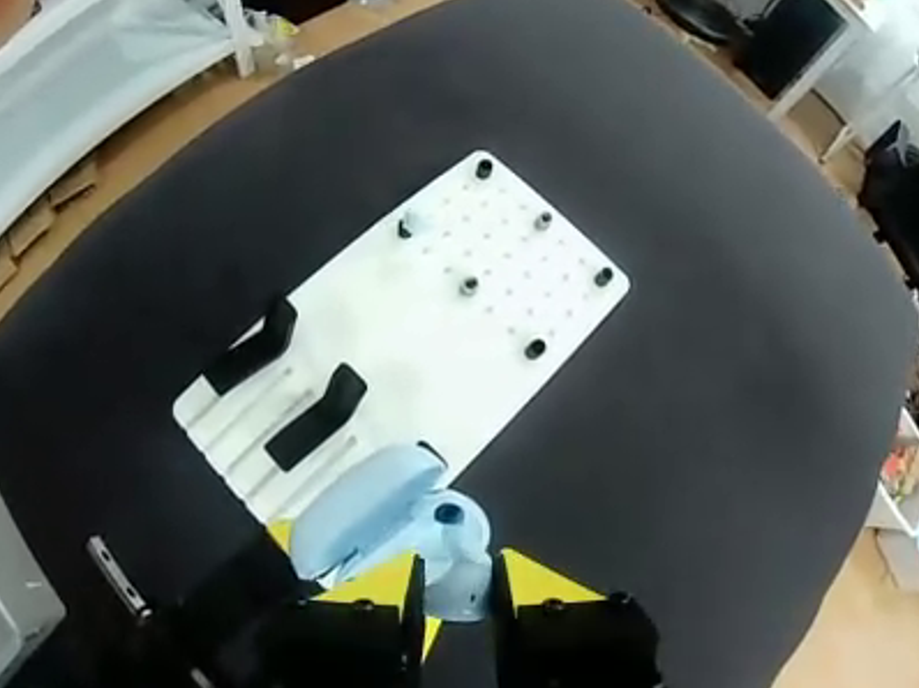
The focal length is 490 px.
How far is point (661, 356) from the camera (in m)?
0.344
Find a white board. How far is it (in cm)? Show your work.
Position in the image: (389, 310)
Edge pixels: (324, 267), (485, 445)
Size in the image = sqrt((485 - 324)^2 + (445 - 267)^2) = 240 px
Actual size: about 15.8 cm
Depth = focal length * actual size / size in the image = 490 * 15.8 / 240 = 32.3 cm
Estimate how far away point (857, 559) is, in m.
1.140
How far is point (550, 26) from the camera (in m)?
0.424
